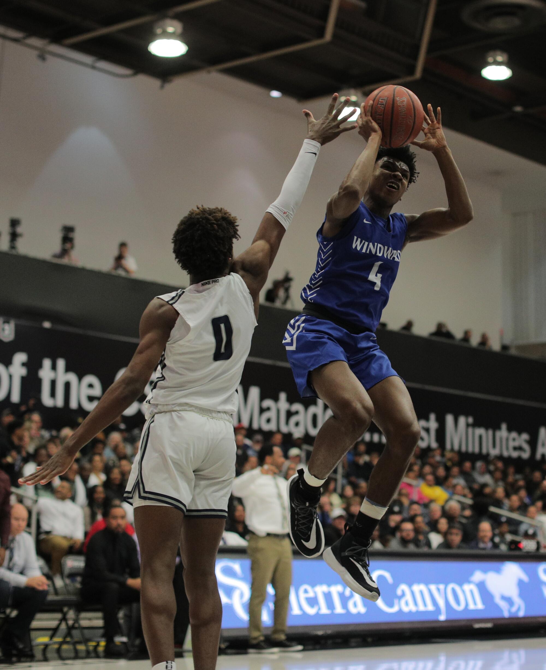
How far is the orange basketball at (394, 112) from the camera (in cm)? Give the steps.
Endpoints: (383, 86), (408, 144)
Physical span ≈ 31.9 cm
Span in the image = √((408 − 383)² + (144 − 86)²) = 63 px
Focal length ≈ 890 px
Distance = focal length × physical span ÷ span in the image = 890 × 31.9 ÷ 63 = 450.7 cm
